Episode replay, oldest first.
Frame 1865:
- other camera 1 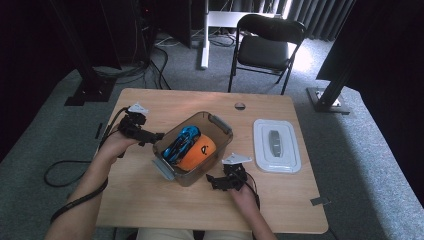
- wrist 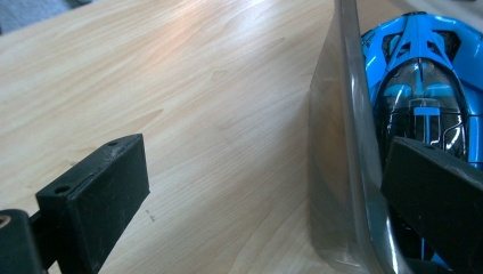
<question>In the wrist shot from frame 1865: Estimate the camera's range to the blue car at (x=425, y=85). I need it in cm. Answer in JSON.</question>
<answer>{"answer_cm": 13.1}</answer>
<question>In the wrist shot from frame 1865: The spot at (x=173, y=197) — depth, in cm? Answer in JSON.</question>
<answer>{"answer_cm": 21.8}</answer>
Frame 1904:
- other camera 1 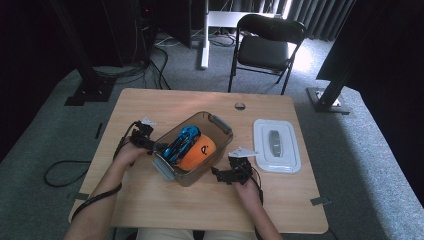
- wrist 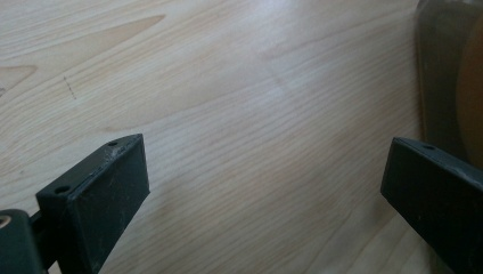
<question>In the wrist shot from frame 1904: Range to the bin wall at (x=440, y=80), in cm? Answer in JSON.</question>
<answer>{"answer_cm": 14.6}</answer>
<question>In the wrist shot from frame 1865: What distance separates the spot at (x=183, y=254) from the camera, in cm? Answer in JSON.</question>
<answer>{"answer_cm": 19.9}</answer>
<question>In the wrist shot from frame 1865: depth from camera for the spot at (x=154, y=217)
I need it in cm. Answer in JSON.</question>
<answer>{"answer_cm": 21.0}</answer>
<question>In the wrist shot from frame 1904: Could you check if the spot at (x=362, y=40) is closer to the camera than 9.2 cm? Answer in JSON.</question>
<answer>{"answer": false}</answer>
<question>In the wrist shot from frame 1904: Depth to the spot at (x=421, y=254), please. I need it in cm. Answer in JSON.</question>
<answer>{"answer_cm": 11.2}</answer>
